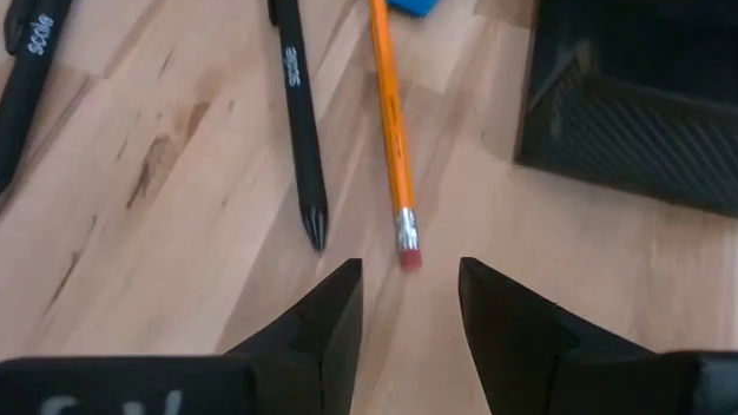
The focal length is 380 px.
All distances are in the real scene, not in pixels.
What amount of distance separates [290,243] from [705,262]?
155mm

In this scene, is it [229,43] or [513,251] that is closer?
[513,251]

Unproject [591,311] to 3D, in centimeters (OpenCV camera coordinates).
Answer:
(7.8, 3.7, 13.2)

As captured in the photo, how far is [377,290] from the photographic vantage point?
132mm

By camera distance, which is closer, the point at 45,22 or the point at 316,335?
the point at 316,335

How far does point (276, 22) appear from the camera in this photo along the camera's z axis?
169 mm

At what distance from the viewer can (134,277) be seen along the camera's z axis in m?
0.130

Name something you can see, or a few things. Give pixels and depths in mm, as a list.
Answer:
- orange pencil [390,112]: 151 mm

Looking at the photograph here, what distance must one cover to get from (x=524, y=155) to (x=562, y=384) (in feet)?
0.349

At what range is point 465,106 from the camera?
6.30 inches

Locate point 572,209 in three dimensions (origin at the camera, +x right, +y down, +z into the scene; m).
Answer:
(0.078, 0.001, 0.145)

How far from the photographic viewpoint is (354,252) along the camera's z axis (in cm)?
13.6

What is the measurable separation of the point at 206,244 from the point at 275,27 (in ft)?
0.331

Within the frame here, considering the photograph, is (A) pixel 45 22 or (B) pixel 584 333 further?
(A) pixel 45 22

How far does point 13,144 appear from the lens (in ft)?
0.457

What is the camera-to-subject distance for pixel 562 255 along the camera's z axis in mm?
139

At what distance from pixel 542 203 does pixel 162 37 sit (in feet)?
0.568

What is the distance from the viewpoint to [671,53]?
0.171 m
